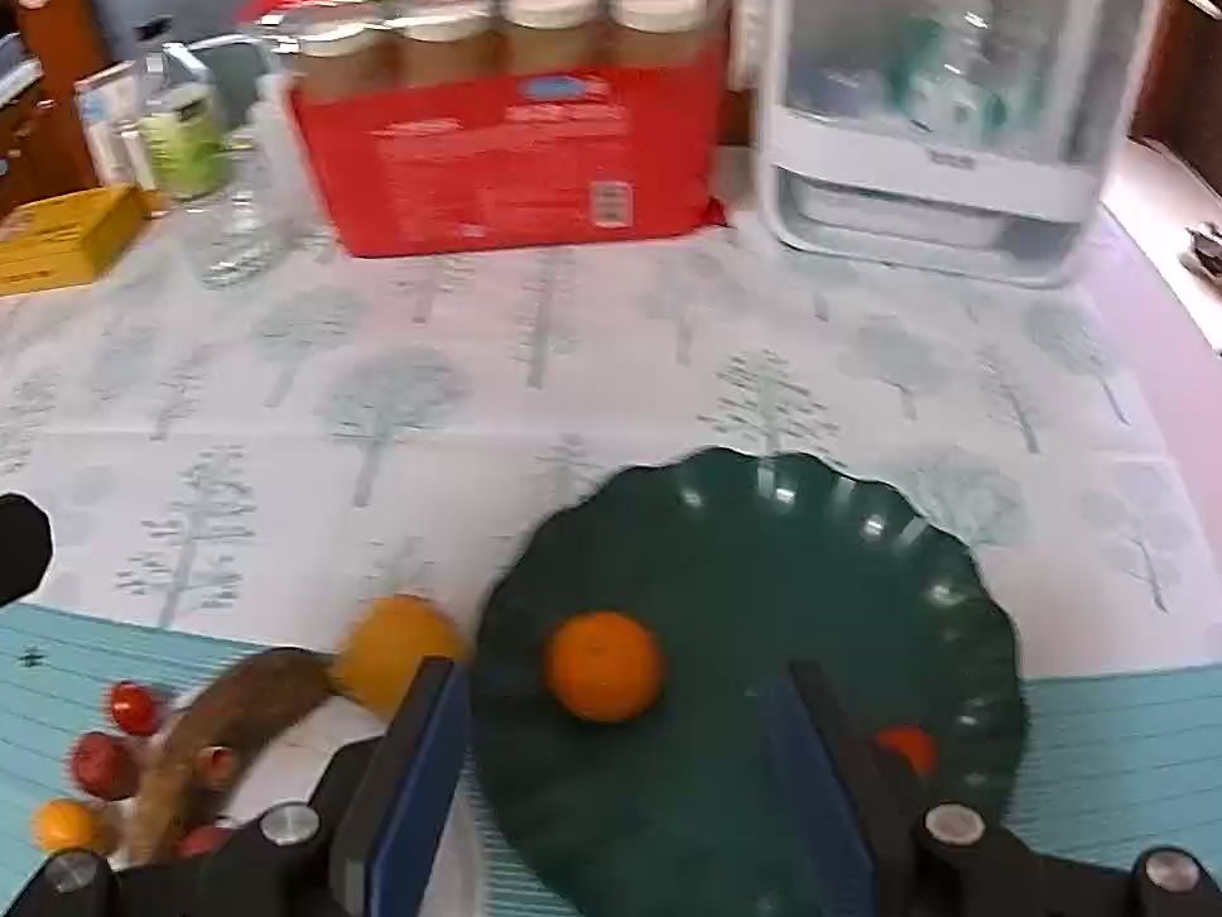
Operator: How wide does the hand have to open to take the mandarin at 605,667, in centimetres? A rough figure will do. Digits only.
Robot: 5
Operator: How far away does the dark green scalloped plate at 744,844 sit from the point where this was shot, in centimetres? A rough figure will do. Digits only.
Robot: 28
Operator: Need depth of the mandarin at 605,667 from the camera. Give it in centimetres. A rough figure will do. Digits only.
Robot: 30
